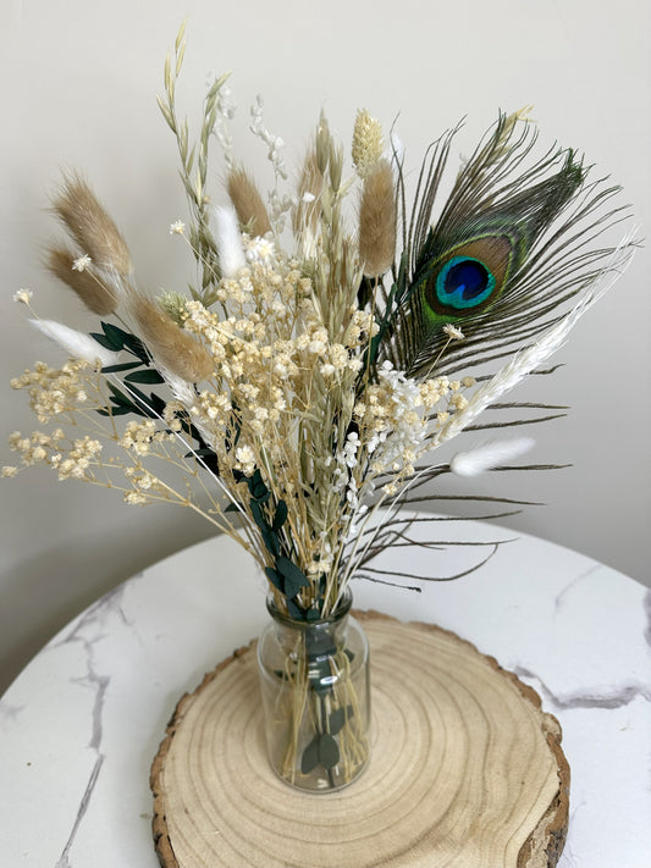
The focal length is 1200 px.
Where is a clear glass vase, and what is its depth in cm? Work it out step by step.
Location: (316, 697)
Endpoints: (312, 622), (321, 790)
Apparent size = √((321 - 312)² + (790 - 622)²) = 168 px
Actual size ≈ 9.8 cm
Distance = focal length · actual size / apparent size = 1200 · 9.8 / 168 = 70.0 cm
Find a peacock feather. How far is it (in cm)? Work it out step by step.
Location: (491, 252)
Endpoints: (396, 366), (574, 151)
Apparent size = √((574 - 396)² + (366 - 151)²) = 279 px
Actual size ≈ 14.4 cm
Distance = focal length · actual size / apparent size = 1200 · 14.4 / 279 = 61.9 cm
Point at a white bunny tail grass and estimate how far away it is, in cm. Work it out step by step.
Location: (76, 342)
Endpoints: (29, 320), (116, 363)
Apparent size = √((116 - 29)² + (363 - 320)²) = 97 px
Actual size ≈ 4.9 cm
Distance = focal length · actual size / apparent size = 1200 · 4.9 / 97 = 60.6 cm
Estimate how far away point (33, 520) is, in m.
0.966
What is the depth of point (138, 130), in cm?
80.3
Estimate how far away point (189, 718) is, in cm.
74.7
